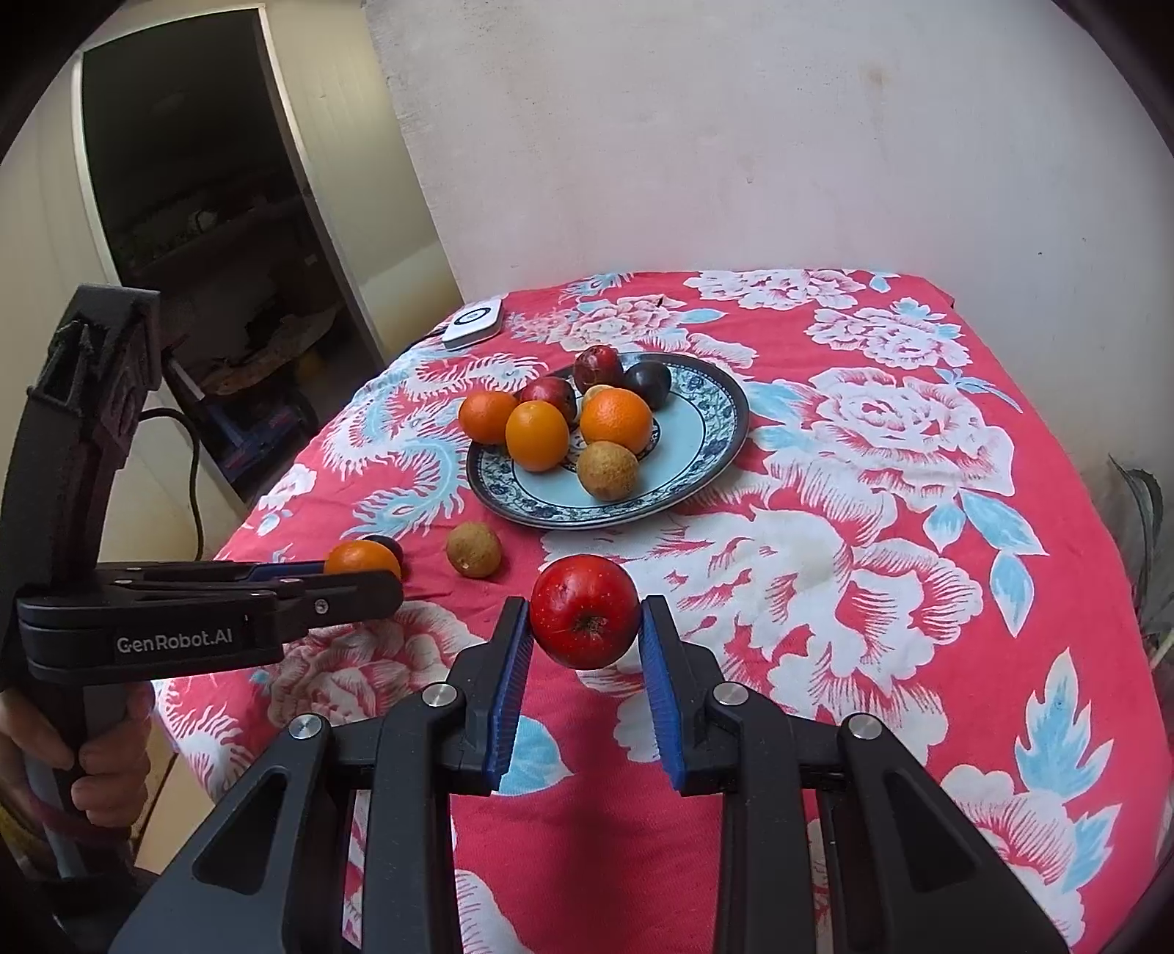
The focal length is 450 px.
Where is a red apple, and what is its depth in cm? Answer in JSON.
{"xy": [585, 604], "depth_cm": 10.6}
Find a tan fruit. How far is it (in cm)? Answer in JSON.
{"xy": [609, 468], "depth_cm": 18.5}
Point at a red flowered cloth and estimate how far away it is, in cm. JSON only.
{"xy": [902, 551], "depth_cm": 14.3}
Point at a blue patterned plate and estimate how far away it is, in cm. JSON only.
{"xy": [703, 415], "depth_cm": 23.0}
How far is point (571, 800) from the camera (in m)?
0.112
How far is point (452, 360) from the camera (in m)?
0.391
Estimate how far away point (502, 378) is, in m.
0.335
